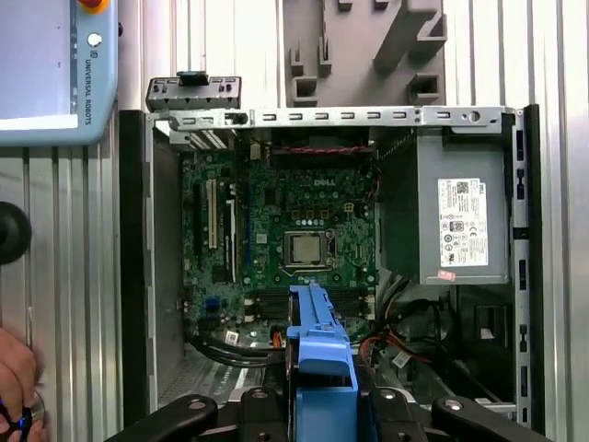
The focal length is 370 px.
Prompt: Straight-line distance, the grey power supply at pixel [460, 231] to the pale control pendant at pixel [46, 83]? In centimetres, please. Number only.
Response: 50.7

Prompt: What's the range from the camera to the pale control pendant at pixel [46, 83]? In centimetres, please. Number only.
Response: 44.8

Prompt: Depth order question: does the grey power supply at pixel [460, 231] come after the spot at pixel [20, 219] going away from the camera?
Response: No

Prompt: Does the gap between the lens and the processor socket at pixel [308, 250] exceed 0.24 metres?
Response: Yes

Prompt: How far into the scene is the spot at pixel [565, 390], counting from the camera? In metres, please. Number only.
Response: 0.484

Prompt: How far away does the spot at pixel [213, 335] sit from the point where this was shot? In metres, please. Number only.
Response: 0.423

